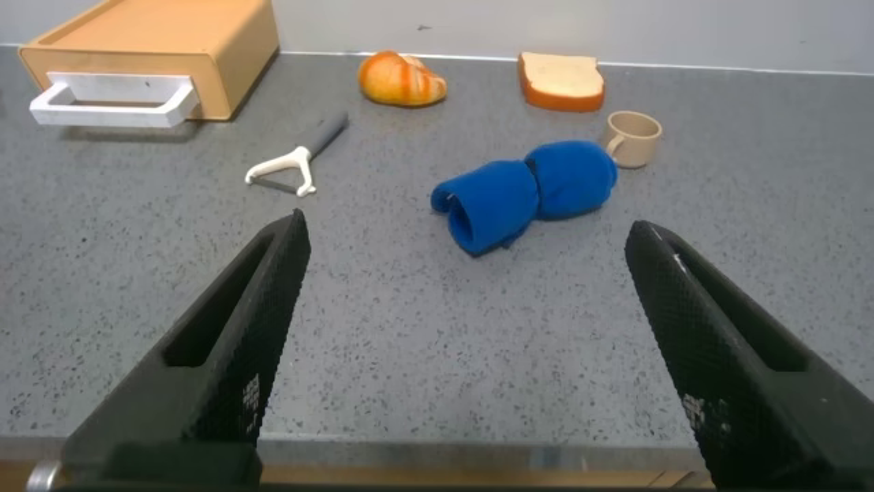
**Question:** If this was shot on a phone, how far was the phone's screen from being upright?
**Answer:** 44 deg.

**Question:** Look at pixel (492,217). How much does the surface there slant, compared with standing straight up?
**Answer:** 33 deg.

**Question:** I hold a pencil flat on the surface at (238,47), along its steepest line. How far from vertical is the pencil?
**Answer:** 0 deg.

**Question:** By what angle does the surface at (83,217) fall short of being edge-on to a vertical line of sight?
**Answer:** 90 deg.

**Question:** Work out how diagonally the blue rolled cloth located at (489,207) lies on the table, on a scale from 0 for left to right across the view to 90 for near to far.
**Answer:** 21 deg.

